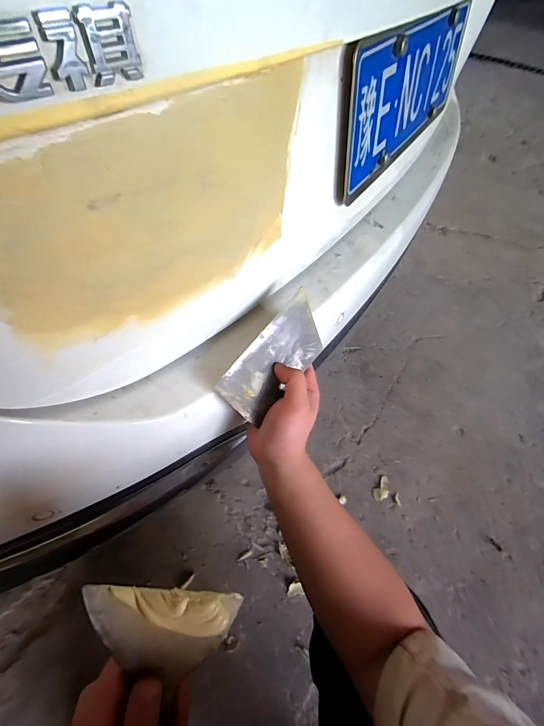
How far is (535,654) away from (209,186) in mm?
1162

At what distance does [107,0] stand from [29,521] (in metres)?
0.390

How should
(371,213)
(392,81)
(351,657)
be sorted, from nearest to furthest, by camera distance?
(351,657), (392,81), (371,213)

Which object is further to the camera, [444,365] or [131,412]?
[444,365]

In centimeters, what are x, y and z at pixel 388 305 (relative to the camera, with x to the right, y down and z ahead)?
(58.7, -29.0, 172.5)

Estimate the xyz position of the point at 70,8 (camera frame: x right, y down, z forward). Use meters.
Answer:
(-0.078, -0.137, 0.133)

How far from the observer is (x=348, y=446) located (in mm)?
1077

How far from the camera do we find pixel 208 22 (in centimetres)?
16.9

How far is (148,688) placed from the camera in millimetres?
233

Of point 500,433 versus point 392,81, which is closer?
point 392,81

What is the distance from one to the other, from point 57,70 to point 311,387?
32.2 cm

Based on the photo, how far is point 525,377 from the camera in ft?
4.266

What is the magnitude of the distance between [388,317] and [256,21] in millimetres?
1575

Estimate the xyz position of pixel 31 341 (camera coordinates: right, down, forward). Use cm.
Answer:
(-15.6, -1.4, 22.3)

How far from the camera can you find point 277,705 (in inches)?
27.90

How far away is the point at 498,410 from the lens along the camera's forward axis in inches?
46.98

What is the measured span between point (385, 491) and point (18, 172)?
1.053 metres

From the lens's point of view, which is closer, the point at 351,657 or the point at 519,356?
the point at 351,657

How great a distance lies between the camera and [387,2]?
26.2 centimetres

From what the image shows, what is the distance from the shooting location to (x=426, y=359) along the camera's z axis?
1.279 m

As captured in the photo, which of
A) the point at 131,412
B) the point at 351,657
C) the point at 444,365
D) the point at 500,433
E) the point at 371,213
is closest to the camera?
the point at 131,412

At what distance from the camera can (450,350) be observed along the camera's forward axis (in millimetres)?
1308

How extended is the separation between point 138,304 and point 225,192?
105 millimetres
